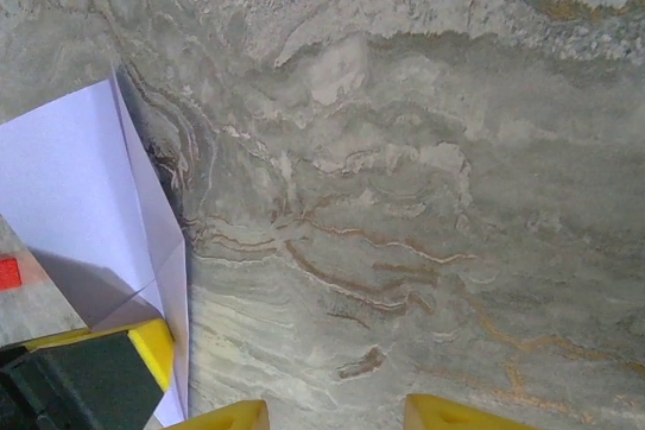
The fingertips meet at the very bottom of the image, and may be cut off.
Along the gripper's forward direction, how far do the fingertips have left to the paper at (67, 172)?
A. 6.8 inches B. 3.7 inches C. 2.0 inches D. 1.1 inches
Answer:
A. 6.8 inches
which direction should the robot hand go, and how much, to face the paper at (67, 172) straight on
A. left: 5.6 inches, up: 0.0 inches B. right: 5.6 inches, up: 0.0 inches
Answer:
A. left: 5.6 inches, up: 0.0 inches
